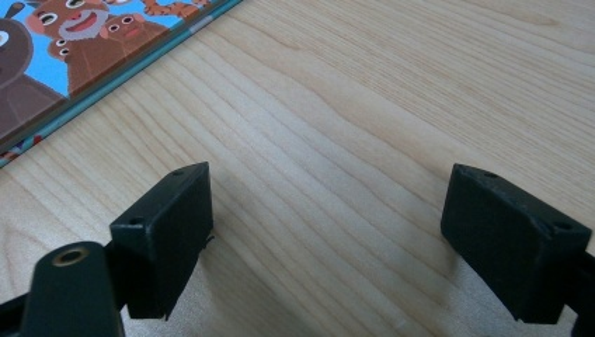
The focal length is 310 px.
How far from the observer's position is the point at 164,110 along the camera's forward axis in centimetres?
12.8

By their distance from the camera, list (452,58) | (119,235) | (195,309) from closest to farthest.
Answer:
(119,235)
(195,309)
(452,58)

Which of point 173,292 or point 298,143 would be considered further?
point 298,143

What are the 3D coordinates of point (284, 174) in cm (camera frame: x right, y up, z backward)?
(-0.5, -0.2, -11.3)

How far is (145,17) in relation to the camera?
0.14 meters

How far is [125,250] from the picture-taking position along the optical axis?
62 mm

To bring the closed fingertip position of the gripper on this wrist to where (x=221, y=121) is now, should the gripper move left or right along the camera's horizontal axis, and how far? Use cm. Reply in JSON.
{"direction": "left", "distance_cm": 4.0}

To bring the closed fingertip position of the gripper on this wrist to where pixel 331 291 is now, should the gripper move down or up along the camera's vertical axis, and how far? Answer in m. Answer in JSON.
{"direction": "down", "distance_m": 0.032}

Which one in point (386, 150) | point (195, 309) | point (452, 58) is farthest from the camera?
point (452, 58)

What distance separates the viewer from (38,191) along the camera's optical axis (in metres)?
0.11

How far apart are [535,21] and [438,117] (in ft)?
0.28

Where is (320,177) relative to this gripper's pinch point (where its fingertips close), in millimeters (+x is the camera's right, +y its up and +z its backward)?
(0, 3, 0)

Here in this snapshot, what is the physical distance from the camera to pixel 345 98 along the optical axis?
12.9cm

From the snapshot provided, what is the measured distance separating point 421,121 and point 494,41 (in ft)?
0.21

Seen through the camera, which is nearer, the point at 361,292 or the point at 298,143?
the point at 361,292

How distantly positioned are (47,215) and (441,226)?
5.37 inches

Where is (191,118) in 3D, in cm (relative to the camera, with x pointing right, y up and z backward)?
(-4.3, 2.0, -12.5)

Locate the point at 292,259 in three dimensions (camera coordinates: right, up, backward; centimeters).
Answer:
(-0.1, -2.9, -9.9)

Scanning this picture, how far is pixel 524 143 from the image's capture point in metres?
0.12

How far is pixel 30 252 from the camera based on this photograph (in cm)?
10.0

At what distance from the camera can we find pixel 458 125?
4.84 inches

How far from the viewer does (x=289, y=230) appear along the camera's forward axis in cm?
10.3

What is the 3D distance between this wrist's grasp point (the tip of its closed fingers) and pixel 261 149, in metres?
0.03

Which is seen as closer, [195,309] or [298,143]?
[195,309]

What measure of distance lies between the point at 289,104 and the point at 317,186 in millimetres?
39

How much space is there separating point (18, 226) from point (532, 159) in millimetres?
187

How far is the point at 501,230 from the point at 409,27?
0.12m
